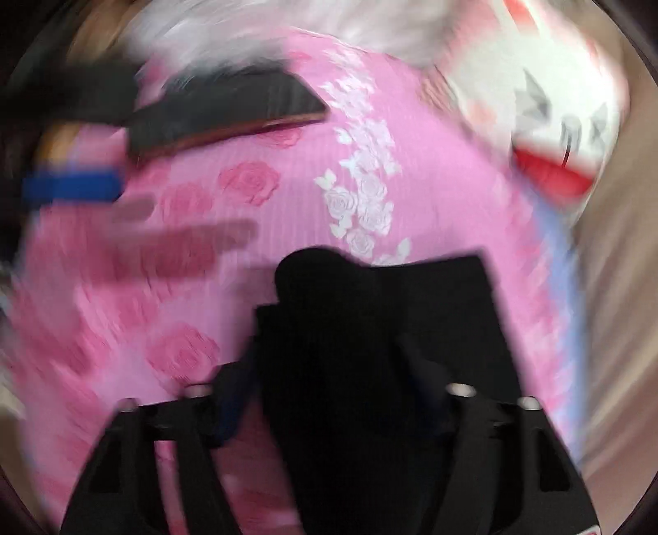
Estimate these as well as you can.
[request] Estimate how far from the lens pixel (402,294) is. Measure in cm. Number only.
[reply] 16.6
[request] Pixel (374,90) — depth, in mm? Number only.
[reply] 264
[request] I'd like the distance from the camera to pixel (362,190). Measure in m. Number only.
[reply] 0.196
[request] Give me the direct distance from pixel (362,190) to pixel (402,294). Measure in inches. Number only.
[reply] 3.5
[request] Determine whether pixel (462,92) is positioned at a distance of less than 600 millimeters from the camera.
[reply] yes
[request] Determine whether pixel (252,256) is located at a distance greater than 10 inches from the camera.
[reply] no
